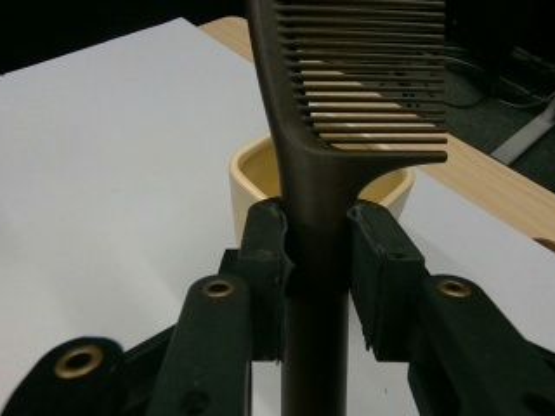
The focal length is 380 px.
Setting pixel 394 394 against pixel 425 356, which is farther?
pixel 394 394

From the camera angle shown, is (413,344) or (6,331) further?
(6,331)

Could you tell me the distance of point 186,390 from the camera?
0.048 meters

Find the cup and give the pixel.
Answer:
[252, 179]

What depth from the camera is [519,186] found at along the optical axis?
1.232 ft

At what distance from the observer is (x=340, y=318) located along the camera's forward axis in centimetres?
9.8

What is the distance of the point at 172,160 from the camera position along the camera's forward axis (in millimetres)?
362

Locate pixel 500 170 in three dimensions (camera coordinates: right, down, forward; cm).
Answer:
(23.3, -3.9, 38.8)

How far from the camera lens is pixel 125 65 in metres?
0.465

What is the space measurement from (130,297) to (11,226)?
0.129m

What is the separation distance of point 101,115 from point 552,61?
6.040ft

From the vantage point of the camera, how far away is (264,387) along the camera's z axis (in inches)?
9.19

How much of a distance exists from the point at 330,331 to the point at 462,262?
0.768 feet

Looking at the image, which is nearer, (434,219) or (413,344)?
(413,344)

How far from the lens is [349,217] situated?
9.3cm

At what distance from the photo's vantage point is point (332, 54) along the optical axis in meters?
0.095

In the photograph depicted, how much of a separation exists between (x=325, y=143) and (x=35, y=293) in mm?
269

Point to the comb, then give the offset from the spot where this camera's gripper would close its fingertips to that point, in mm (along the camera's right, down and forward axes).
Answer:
(325, 146), offset (1, -22, -19)

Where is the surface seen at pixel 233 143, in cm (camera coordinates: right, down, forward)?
(-4.4, -6.5, 37.9)
